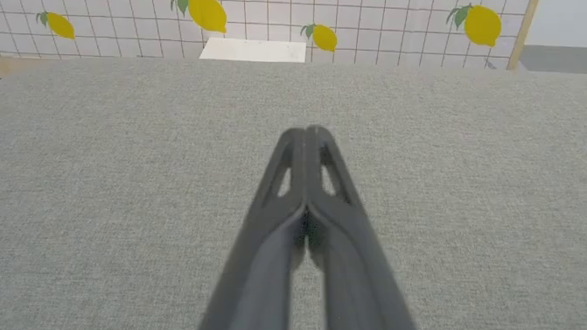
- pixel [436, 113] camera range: 35.5 cm
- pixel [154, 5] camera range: 89.4 cm
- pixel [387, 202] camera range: 27.5 cm
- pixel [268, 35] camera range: 92.6 cm
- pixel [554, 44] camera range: 109.8 cm
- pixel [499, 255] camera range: 24.6 cm
